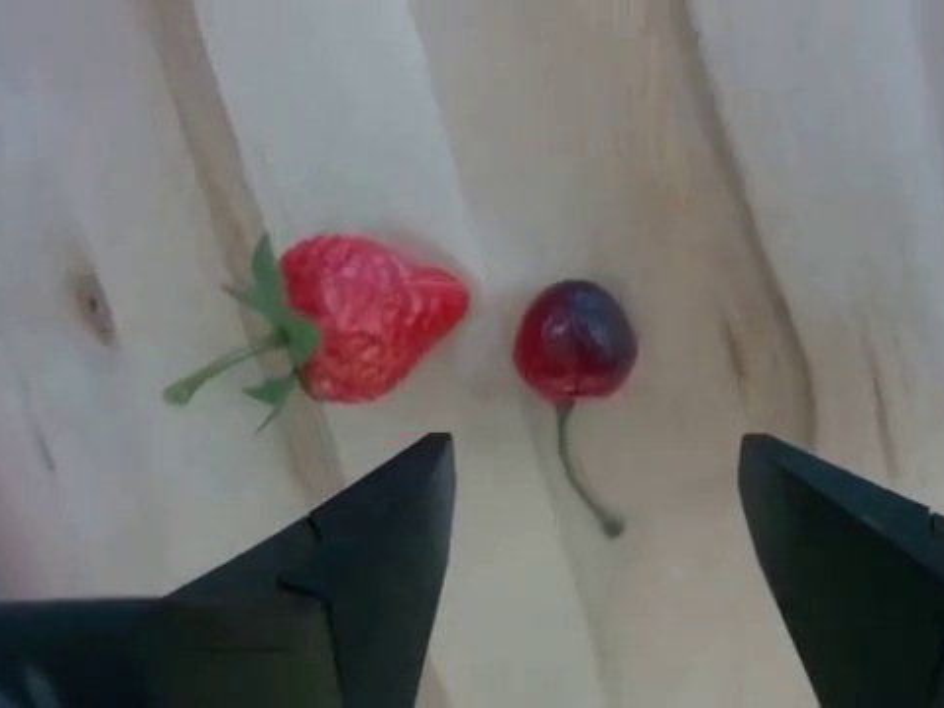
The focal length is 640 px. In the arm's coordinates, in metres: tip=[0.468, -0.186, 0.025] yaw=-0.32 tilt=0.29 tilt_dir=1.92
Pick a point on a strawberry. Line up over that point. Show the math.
Strawberry: at (370, 317)
Going straight down, the gripper lands at: (625, 426)
Offset right in the image: about -0.041 m
Offset up in the image: about 0.023 m
Image right, in the arm's axes = (cos(yaw), sin(yaw)) = (cos(-0.32), sin(-0.32)) = (0.949, -0.315)
Image up, in the arm's axes = (-sin(yaw), cos(yaw)) = (0.315, 0.949)
Move = offset right * image right + offset up * image up = -0.041 * (0.949, -0.315) + 0.023 * (0.315, 0.949) = (-0.032, 0.035) m
New position = tip + move = (0.468, -0.186) + (-0.032, 0.035) = (0.436, -0.151) m
Distance to move = sqrt((-0.032)^2 + 0.035^2) = 0.047 m
Lined up before moving (within 0.02 m)? 0.047 >= 0.02, so no
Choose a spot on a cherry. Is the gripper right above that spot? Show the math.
Cherry: at (577, 341)
Going straight down, the gripper lands at: (625, 426)
Offset right in the image: about -0.008 m
Offset up in the image: about 0.020 m
Image right, in the arm's axes = (cos(yaw), sin(yaw)) = (cos(-0.32), sin(-0.32)) = (0.949, -0.315)
Image up, in the arm's axes = (-sin(yaw), cos(yaw)) = (0.315, 0.949)
Move = offset right * image right + offset up * image up = -0.008 * (0.949, -0.315) + 0.020 * (0.315, 0.949) = (-0.001, 0.022) m
New position = tip + move = (0.468, -0.186) + (-0.001, 0.022) = (0.467, -0.164) m
Distance to move = sqrt((-0.001)^2 + 0.022^2) = 0.022 m
Lined up (within 0.02 m)? 0.022 >= 0.02, so no
